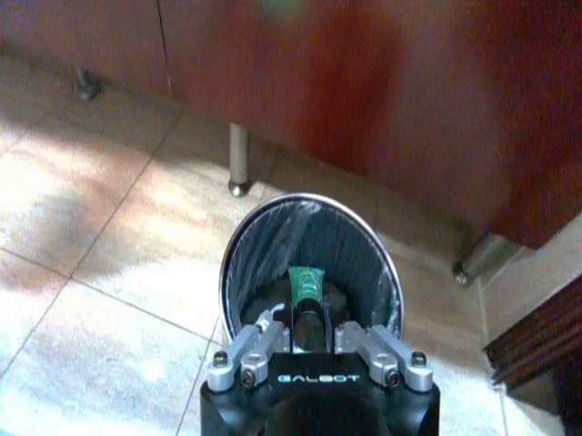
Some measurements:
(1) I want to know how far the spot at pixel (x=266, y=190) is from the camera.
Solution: Close to 80 centimeters.
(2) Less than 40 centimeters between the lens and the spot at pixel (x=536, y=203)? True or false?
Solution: false
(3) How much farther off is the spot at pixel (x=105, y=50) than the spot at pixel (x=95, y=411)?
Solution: My estimate is 8 centimeters.
